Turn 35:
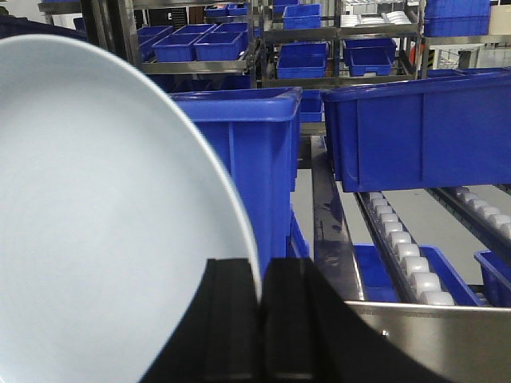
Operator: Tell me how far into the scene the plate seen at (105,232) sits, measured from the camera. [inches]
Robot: 6.2 inches.
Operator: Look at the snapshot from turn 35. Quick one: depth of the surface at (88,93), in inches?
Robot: 5.9 inches.
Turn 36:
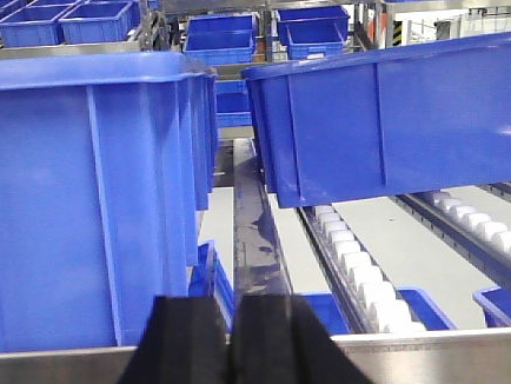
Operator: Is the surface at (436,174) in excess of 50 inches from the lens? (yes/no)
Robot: No.
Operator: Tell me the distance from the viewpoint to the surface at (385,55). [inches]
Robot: 25.5 inches.
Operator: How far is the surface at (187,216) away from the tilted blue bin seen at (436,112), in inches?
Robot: 15.4 inches.
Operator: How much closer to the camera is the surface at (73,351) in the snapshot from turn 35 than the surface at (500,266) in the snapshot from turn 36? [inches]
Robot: 14.0 inches.
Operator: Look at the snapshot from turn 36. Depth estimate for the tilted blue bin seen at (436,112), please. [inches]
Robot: 27.0 inches.
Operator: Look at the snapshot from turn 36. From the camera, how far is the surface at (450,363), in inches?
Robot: 12.4 inches.
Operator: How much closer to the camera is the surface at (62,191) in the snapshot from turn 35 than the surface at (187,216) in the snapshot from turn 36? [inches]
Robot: 9.8 inches.
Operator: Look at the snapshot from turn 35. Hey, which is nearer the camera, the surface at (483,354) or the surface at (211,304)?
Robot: The surface at (211,304).
